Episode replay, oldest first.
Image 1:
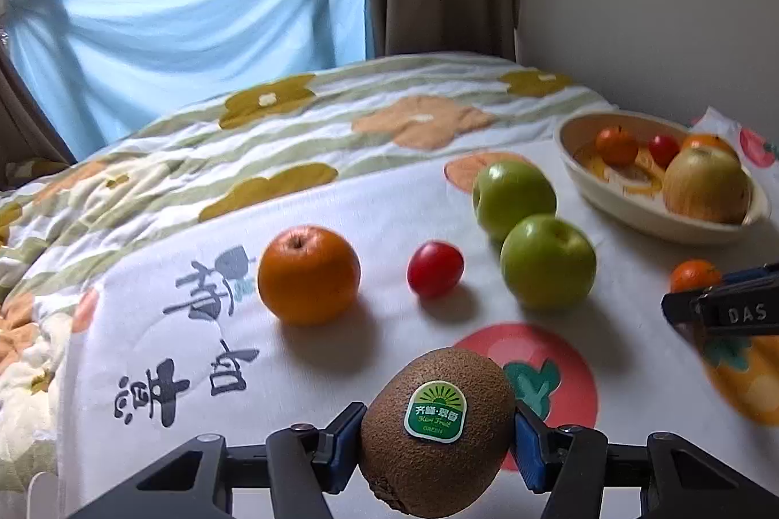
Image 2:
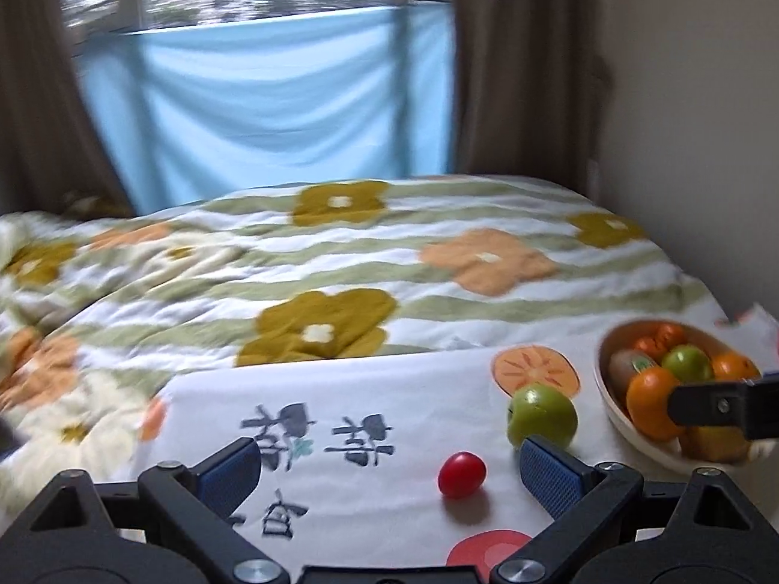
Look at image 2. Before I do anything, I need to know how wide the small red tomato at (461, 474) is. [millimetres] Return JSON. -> {"value_mm": 37}
